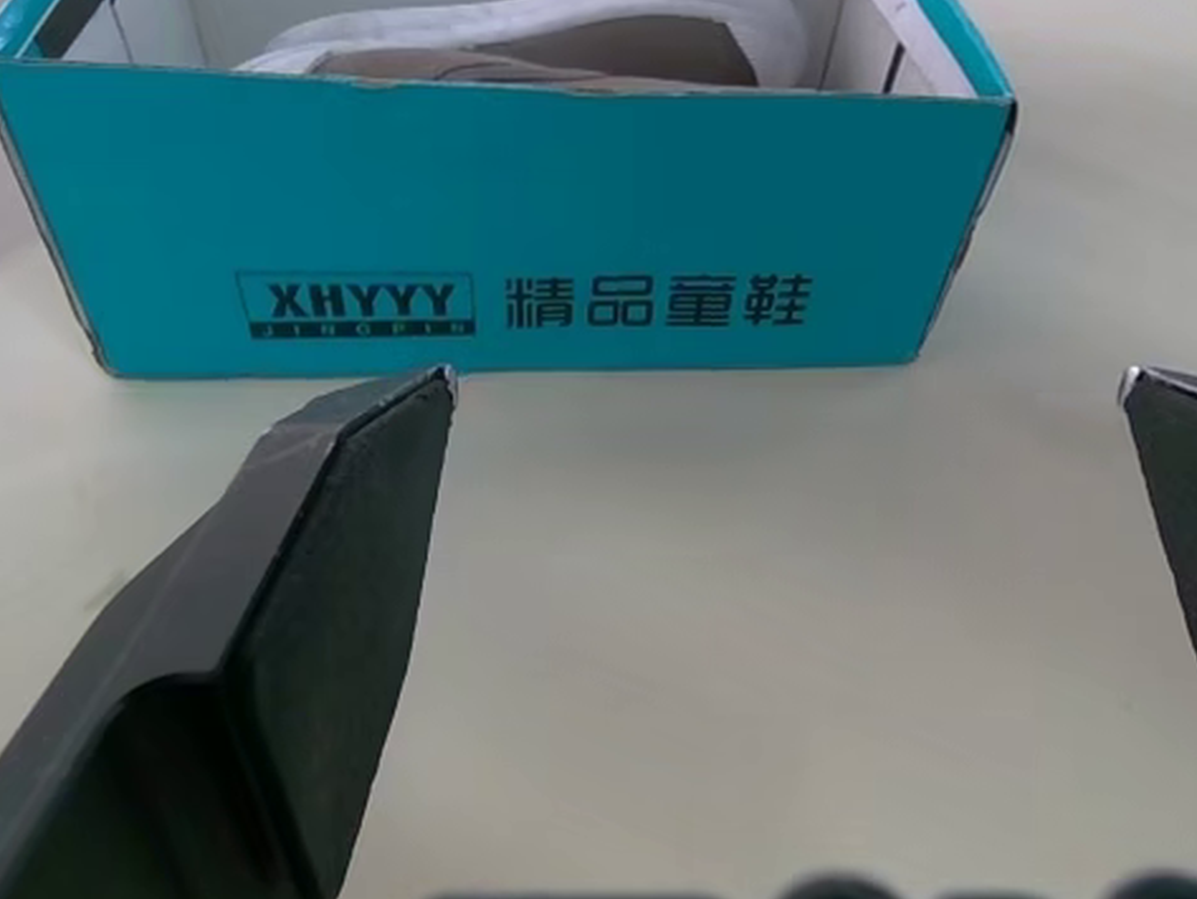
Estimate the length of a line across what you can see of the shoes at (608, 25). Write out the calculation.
Actual span ≈ 14.7 cm
Edge pixels: (302, 25), (806, 25)
Span in pixels = 806 − 302 = 504 px
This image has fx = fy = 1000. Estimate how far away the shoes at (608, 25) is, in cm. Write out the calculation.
Distance = focal length × actual span ÷ span in pixels = 1000 × 14.7 ÷ 504 = 29.2 cm
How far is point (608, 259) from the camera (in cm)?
24.9
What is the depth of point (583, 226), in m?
0.240
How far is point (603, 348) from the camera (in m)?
0.272
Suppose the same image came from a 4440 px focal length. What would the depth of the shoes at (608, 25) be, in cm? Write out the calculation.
Distance = focal length × actual span ÷ span in pixels = 4440 × 14.7 ÷ 504 = 129.5 cm
